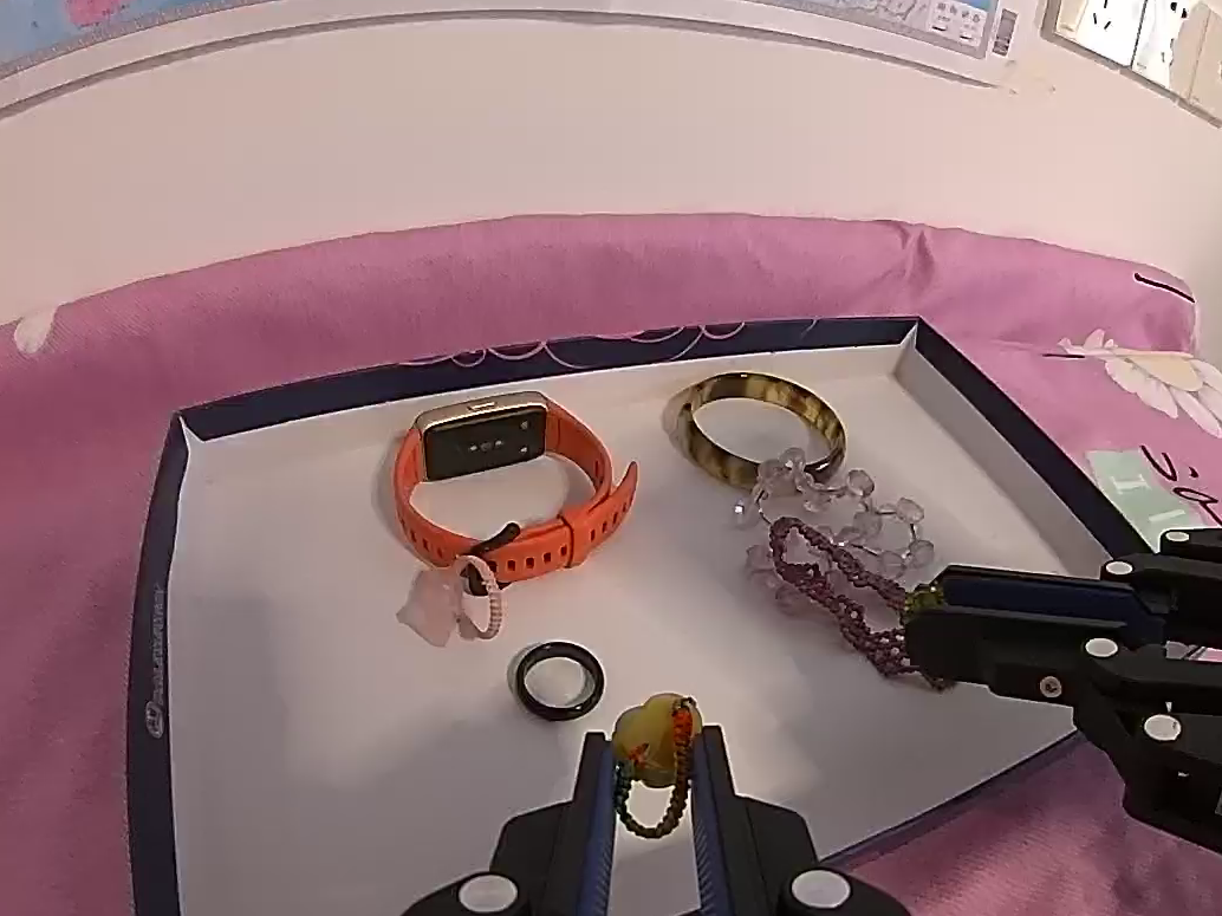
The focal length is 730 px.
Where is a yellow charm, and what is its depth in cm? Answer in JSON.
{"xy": [643, 735], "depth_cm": 12.6}
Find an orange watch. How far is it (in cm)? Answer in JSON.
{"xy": [499, 431], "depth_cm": 22.2}
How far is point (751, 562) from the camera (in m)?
0.215
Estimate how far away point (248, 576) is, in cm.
19.0
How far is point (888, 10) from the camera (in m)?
0.261
